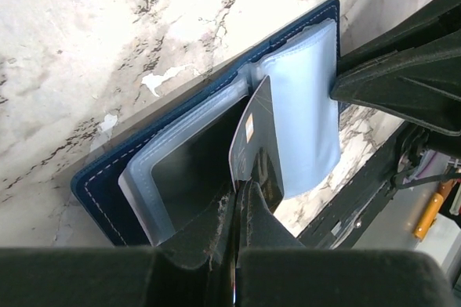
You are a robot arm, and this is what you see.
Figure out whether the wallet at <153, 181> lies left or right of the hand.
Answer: From what I can see, left.
